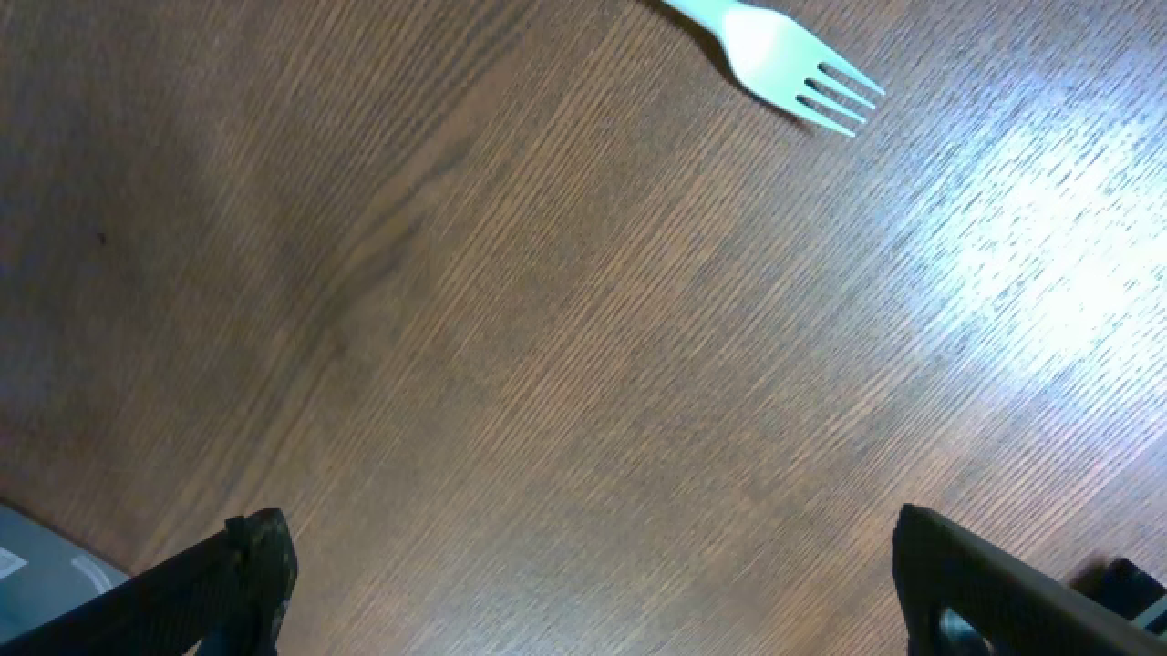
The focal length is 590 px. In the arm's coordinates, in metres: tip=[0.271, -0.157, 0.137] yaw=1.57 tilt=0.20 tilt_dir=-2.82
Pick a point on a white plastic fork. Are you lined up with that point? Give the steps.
White plastic fork: pixel (779, 57)
Spot straight below the gripper: (603, 326)
Gap right in the picture ≈ 0.059 m
Gap up in the picture ≈ 0.099 m
Picture right, in the arm's axes = (cos(yaw), sin(yaw)) = (cos(1.57), sin(1.57)) = (0.001, 1.000)
Picture up, in the arm's axes = (-sin(yaw), cos(yaw)) = (-1.000, 0.001)
Move = gap right × picture right + gap up × picture up = 0.059 × (0.001, 1.000) + 0.099 × (-1.000, 0.001) = (-0.099, 0.059) m
New position = tip + move = (0.271, -0.157) + (-0.099, 0.059) = (0.172, -0.098) m
Length of the move = √((-0.099)² + 0.059²) = 0.115 m
Lined up (within 0.02 m)? 0.115 ≥ 0.02, so no
